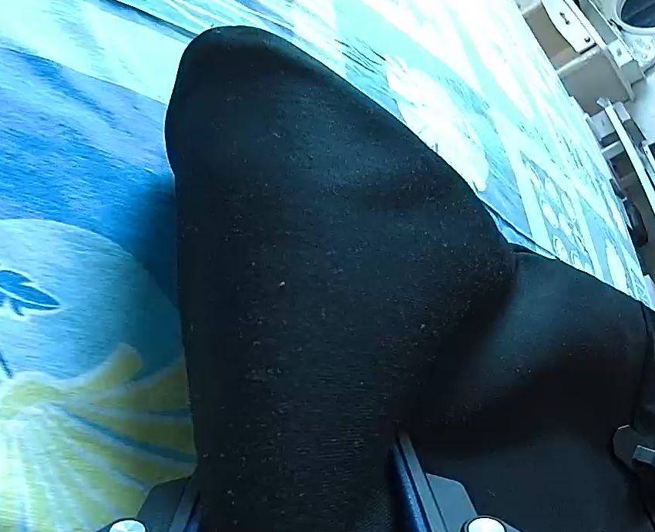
Report the depth value at the point at 297,321.
about 3.8 inches

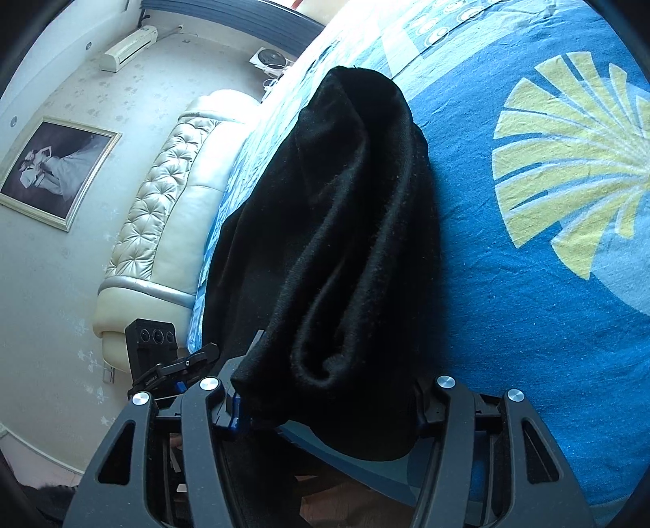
Report the depth value at the point at 206,141.
about 52.0 inches

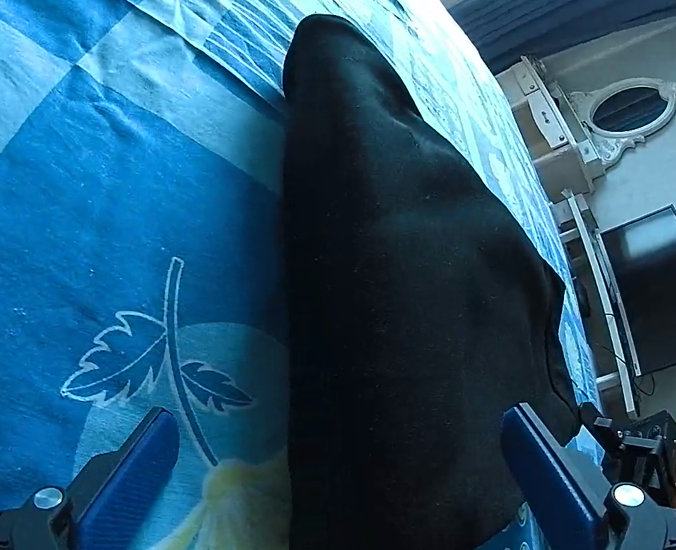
Report the depth value at the point at 214,195.
about 6.0 inches

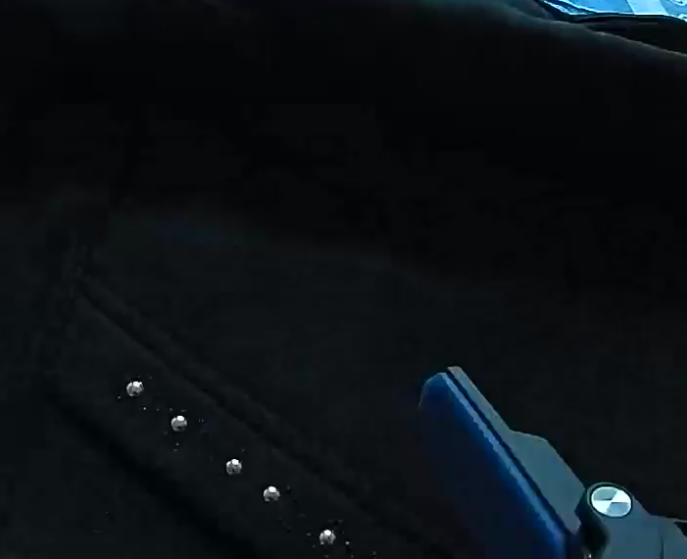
Report the depth value at the point at 489,482.
about 3.7 inches

